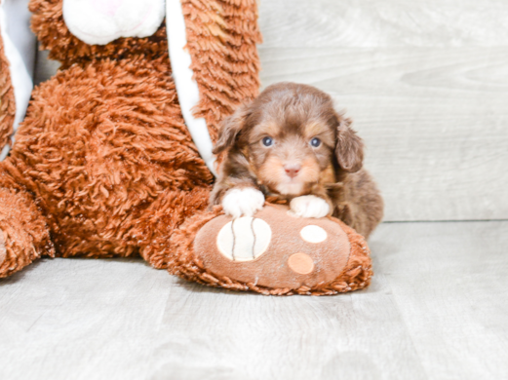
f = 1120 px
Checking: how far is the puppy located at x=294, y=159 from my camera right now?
102.8 centimetres
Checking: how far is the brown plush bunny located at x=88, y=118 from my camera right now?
115.0 centimetres
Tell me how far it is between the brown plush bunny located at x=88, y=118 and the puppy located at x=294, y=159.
24.3 centimetres
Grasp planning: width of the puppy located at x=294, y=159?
13.1 centimetres
